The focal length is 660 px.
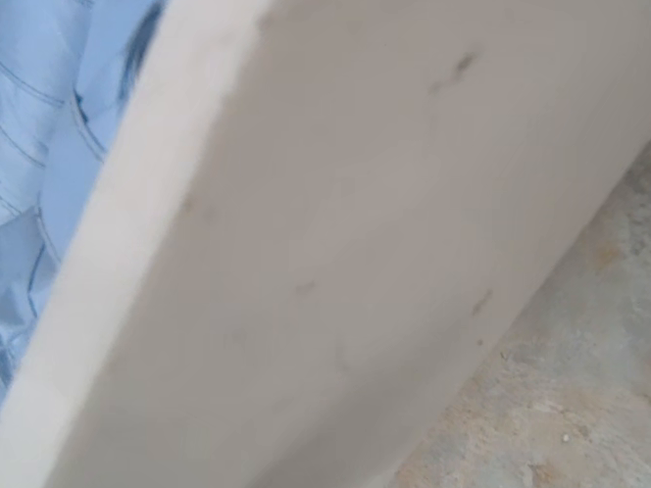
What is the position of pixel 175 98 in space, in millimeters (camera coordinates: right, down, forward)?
(-13, -11, 54)

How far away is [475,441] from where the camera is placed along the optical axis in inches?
8.14

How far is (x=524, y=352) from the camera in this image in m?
0.195

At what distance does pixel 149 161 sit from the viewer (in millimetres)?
57

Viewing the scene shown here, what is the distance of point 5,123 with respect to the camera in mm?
148

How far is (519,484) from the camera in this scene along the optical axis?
19.6cm

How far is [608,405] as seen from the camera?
17.7 centimetres

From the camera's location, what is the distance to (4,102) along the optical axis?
0.145 meters

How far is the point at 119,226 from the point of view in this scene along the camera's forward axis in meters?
0.060

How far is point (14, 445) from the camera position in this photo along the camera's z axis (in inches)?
2.80
